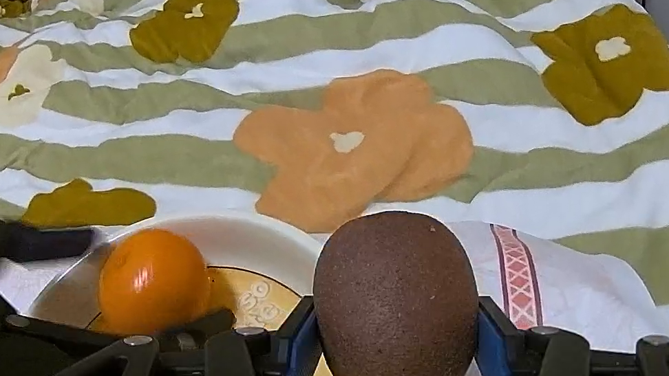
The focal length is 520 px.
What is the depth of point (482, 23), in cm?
68.3
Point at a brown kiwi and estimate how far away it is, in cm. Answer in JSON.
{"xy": [393, 286], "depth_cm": 12.4}
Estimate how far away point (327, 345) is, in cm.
12.9
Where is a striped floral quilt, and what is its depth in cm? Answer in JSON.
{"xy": [352, 148], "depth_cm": 58.2}
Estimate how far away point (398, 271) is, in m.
0.127
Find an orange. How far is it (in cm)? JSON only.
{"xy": [152, 279], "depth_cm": 21.1}
